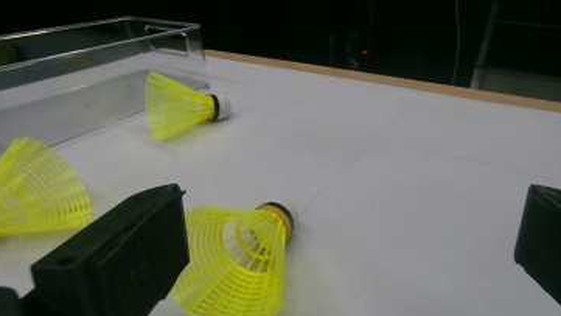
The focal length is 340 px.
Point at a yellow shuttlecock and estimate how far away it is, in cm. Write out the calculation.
Position in the image: (42, 203)
Opposite edges: (42, 143), (42, 231)
Size in pixels = 231 - 143 = 88 px
Real size: about 5.5 cm
Distance from the camera = focal length * real size / size in pixels = 340 * 5.5 / 88 = 21.2 cm
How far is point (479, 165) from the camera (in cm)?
28.4
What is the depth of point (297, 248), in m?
0.207
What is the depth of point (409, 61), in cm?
153.6
